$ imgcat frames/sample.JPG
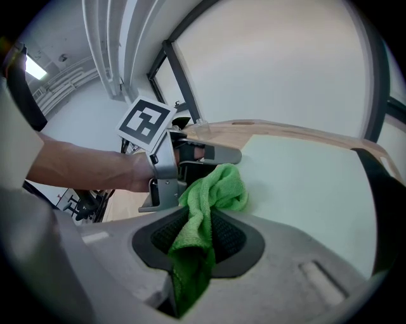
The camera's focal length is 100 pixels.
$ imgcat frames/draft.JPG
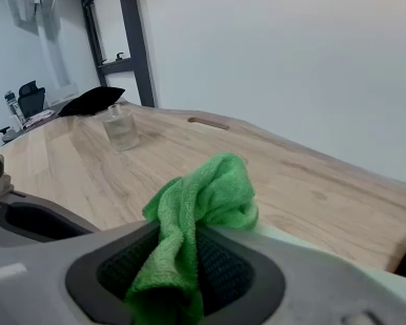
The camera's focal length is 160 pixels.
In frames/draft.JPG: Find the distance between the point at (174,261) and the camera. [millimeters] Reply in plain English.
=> Roughly 85mm.
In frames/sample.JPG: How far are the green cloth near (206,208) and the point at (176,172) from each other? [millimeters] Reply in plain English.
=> The distance is about 53mm.
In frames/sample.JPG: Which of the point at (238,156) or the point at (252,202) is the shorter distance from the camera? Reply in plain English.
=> The point at (252,202) is nearer the lens.
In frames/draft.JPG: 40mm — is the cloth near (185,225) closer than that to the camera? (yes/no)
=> no
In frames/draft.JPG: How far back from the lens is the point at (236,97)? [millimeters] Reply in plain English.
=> 735mm from the camera.
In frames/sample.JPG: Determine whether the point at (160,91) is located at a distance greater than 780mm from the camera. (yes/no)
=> yes
